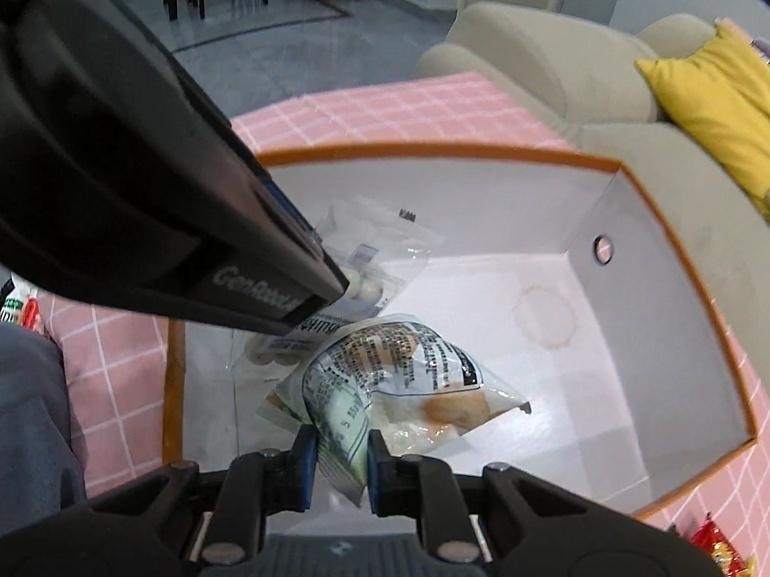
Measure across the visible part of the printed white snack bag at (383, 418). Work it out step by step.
Physical size ≈ 6.9 cm
Opposite edges: (327, 477), (455, 346)
Size in pixels = √((455 - 327)² + (477 - 346)²) = 183 px
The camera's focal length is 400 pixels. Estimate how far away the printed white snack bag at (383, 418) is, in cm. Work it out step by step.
Depth = focal length · physical size / size in pixels = 400 · 6.9 / 183 = 15.1 cm
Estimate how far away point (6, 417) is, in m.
0.169
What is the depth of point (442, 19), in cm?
155.9
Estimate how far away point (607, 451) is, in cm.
24.2
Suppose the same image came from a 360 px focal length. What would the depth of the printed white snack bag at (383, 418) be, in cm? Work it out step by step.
Depth = focal length · physical size / size in pixels = 360 · 6.9 / 183 = 13.6 cm
